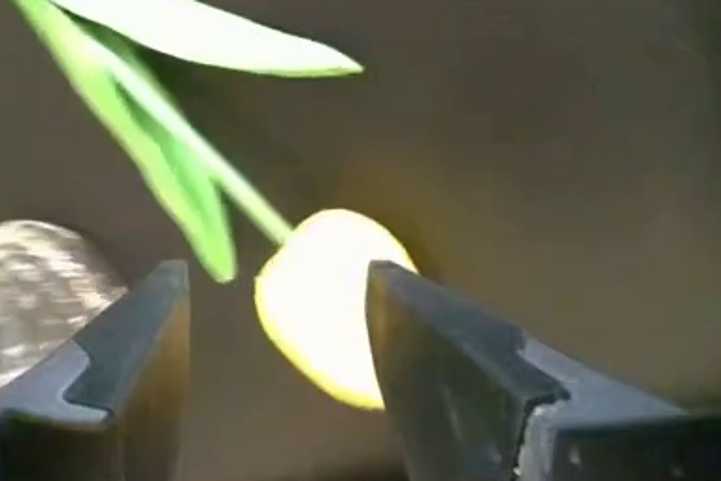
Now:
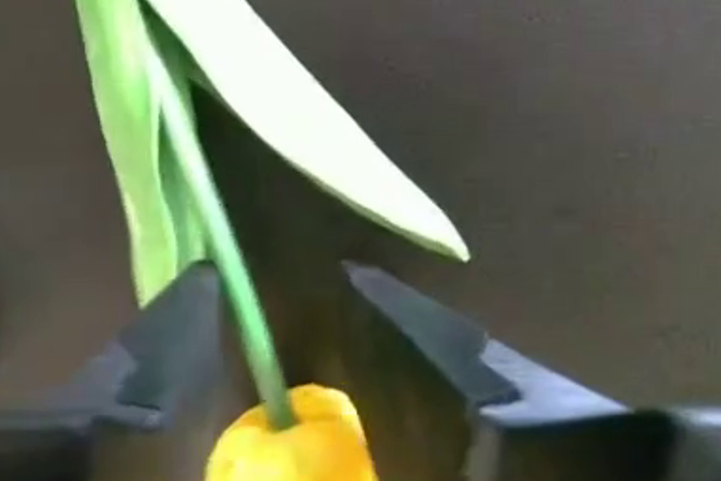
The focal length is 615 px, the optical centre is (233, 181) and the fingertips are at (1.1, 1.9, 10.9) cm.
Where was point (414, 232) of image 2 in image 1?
[308, 70]
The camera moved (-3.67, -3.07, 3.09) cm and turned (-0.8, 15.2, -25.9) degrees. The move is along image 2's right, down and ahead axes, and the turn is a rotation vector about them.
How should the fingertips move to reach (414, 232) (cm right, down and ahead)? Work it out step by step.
Same point in image 1: (308, 70)
Lens distortion: small
Corrected for the turn = (308, 70) rotated by (0.8, -15.2, 25.9) degrees = (192, 70)
Parallax in x = 192 - 414 = -222 px
Pixels from centre = 192 - 233 = -41 px
Depth = (focal length * move right - pixels from centre * move ahead) / parallax = (615 * (-3.67) - (-41) * 3.09) / (-222) = (-2257.05 - (-126.69)) / (-222) = -2130.36 / (-222) = 9.6 cm
Right of the camera = (x - centre x) * depth / focal length = (414 - 233) * 9.6 / 615 = 2.8 cm
Down from the camera = (y - centre y) * depth / focal length = (232 - 181) * 9.6 / 615 = 0.8 cm
Offset = (right, down, depth) - fingertips = (2.8, 0.8, 9.6) - (1.1, 1.9, 10.9) = (1.7, -1.1, -1.3) cm
Would closing now pinch that exact spot? maybe
